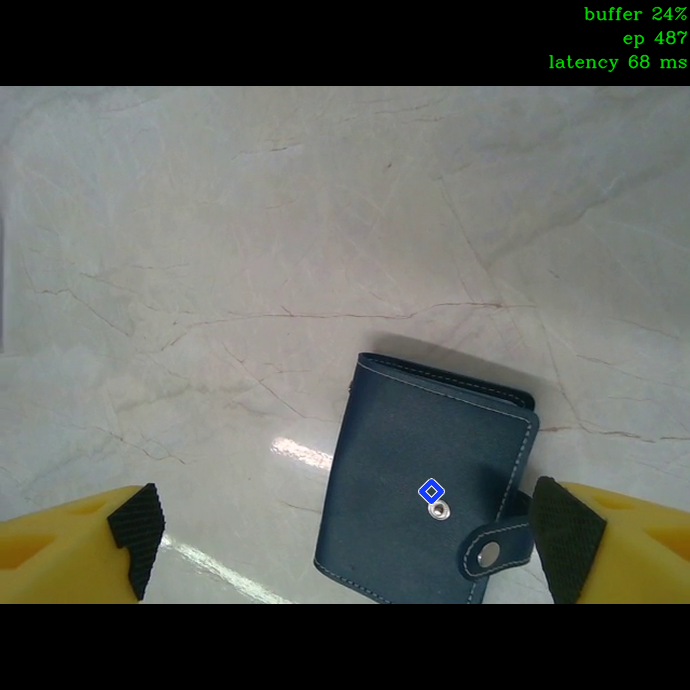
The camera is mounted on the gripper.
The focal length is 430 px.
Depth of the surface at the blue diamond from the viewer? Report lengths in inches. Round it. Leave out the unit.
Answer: 7
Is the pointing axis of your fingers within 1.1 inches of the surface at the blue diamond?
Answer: Nope.
